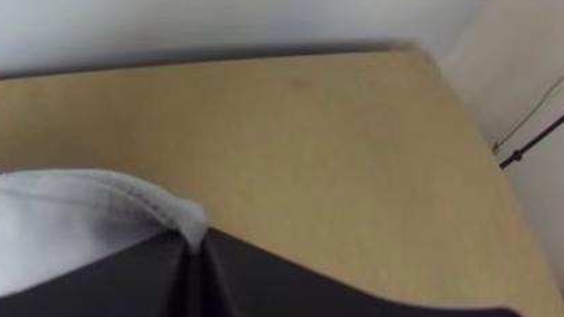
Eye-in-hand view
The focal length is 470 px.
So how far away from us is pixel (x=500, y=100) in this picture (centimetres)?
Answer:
149.7
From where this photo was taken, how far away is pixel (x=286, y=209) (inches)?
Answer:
17.6
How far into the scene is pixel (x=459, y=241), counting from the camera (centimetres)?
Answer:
55.5
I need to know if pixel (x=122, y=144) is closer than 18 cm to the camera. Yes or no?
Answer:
No.
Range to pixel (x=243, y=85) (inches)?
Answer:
19.8
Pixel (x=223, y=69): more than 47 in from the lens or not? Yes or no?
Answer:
No.
